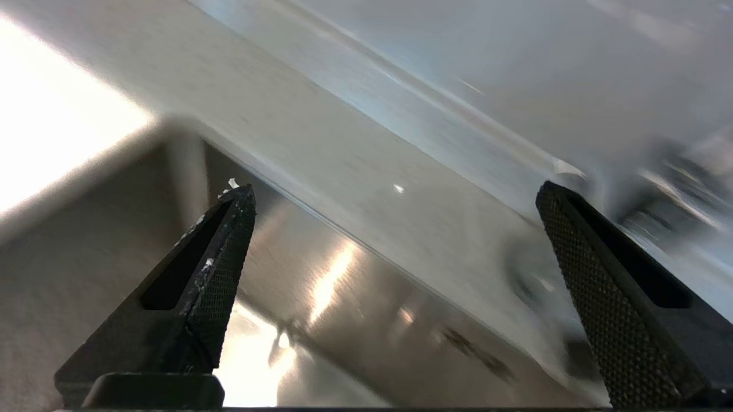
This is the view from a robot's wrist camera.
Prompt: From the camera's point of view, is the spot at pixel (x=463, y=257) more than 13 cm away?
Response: yep

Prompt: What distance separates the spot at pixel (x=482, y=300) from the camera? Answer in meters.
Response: roughly 0.240 m

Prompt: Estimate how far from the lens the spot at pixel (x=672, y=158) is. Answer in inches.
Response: roughly 6.8 in

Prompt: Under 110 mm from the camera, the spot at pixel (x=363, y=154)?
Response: nope

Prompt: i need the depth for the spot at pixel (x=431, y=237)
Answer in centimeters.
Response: roughly 25.3 cm

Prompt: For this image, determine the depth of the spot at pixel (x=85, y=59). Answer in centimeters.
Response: roughly 23.4 cm

